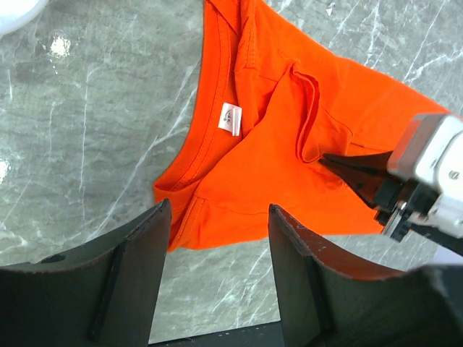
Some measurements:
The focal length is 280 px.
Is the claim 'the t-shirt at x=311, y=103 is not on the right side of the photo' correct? No.
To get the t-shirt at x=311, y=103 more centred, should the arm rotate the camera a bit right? Yes.
